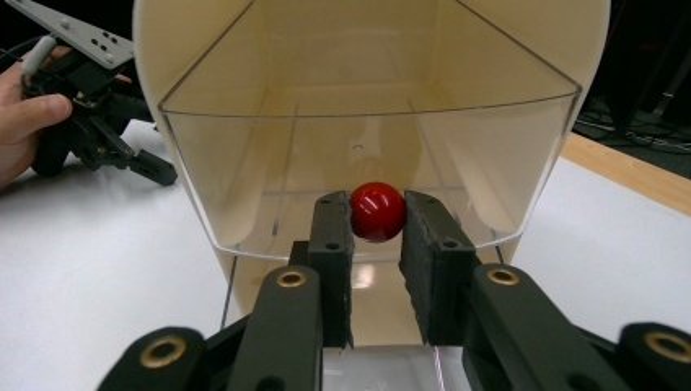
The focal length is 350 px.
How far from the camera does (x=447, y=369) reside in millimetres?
202

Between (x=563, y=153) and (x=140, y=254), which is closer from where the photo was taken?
(x=140, y=254)

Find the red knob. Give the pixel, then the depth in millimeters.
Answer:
(377, 212), 98 millimeters

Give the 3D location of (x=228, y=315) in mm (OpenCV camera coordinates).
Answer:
(-77, 79, 235)

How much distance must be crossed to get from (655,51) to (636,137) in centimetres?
42.8

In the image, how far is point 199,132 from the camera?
0.382 ft

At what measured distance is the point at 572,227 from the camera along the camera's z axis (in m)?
0.286

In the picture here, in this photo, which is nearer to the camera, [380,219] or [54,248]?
[380,219]

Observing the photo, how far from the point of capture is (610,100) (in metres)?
1.546

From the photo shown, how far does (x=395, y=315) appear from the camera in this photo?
21.2cm

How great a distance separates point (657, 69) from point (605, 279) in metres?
1.506

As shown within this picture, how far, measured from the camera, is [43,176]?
363 millimetres

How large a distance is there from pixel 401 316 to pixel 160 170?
0.254m

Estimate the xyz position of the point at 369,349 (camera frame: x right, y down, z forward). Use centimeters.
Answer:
(1.5, 9.2, 21.3)

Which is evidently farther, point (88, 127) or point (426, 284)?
point (88, 127)

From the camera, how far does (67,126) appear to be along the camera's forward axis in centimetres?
29.2

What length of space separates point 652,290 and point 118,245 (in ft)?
1.304

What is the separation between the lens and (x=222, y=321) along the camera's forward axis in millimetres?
231
